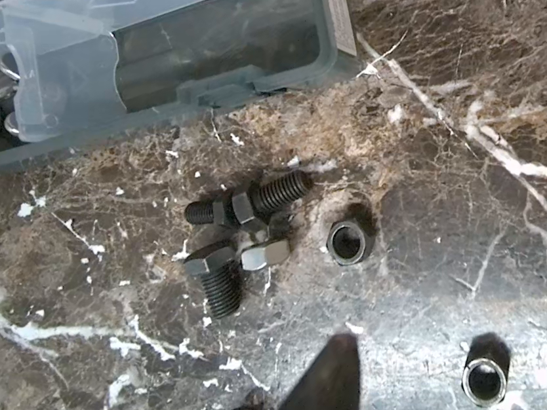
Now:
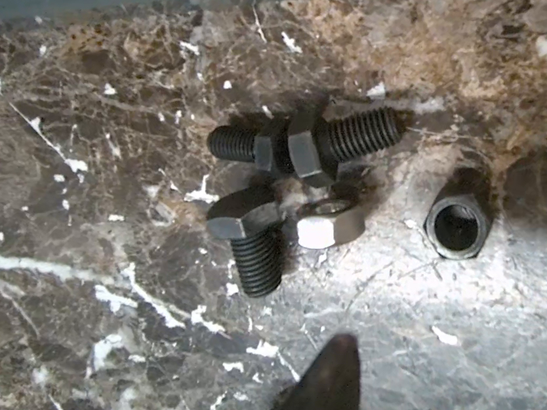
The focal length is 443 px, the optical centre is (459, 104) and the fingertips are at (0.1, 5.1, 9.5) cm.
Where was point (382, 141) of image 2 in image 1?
[294, 192]
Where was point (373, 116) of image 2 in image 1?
[288, 177]
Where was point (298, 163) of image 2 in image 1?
[239, 214]
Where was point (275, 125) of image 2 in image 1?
[226, 194]
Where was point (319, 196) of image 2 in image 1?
[262, 240]
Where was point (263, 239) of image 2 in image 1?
[224, 274]
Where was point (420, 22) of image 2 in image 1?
[316, 113]
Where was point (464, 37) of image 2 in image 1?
[344, 118]
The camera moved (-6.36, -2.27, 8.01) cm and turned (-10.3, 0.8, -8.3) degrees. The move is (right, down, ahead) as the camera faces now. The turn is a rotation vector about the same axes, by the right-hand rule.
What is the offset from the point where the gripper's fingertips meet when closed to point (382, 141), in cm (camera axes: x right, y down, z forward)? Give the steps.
In image 1: (294, 192)
Lens distortion: small
With the camera's turn undone = (294, 192) rotated by (10.3, -0.8, 8.3) degrees = (284, 87)
Parallax in x = 284 - 382 = -98 px
Pixels from centre = 284 - 459 = -175 px
Depth = (focal length * move right - pixels from centre * move ahead) / parallax = (443 * (-6.36) - (-175) * 8.01) / (-98) = (-2817.48 - (-1401.75)) / (-98) = -1415.73 / (-98) = 14.4 cm
Right of the camera = (x - centre x) * depth / focal length = (382 - 459) * 14.4 / 443 = -2.5 cm
Down from the camera = (y - centre y) * depth / focal length = (141 - 104) * 14.4 / 443 = 1.2 cm
Offset = (right, down, depth) - fingertips = (-2.5, 1.2, 14.4) - (0.1, 5.1, 9.5) = (-2.6, -3.9, 4.9) cm
Would closing now pinch that exact spot? no
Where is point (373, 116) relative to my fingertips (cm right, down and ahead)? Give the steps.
In image 1: (288, 177)
Lens distortion: small
With the camera's turn undone = (288, 177) rotated by (10.3, -0.8, 8.3) degrees = (279, 71)
Parallax in x = 279 - 373 = -94 px
Pixels from centre = 279 - 459 = -180 px
Depth = (focal length * move right - pixels from centre * move ahead) / parallax = (443 * (-6.36) - (-180) * 8.01) / (-94) = (-2817.48 - (-1441.8)) / (-94) = -1375.68 / (-94) = 14.6 cm
Right of the camera = (x - centre x) * depth / focal length = (373 - 459) * 14.6 / 443 = -2.8 cm
Down from the camera = (y - centre y) * depth / focal length = (116 - 104) * 14.6 / 443 = 0.4 cm
Offset = (right, down, depth) - fingertips = (-2.8, 0.4, 14.6) - (0.1, 5.1, 9.5) = (-2.9, -4.7, 5.1) cm
Would closing now pinch that exact spot? no
